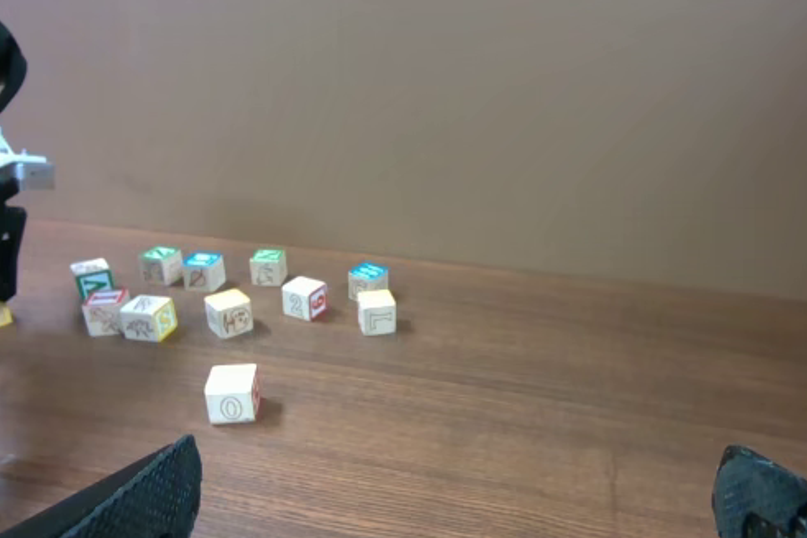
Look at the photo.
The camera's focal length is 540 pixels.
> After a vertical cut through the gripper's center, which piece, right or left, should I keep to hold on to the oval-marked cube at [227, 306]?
Left
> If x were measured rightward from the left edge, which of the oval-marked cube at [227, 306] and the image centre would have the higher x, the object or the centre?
The centre
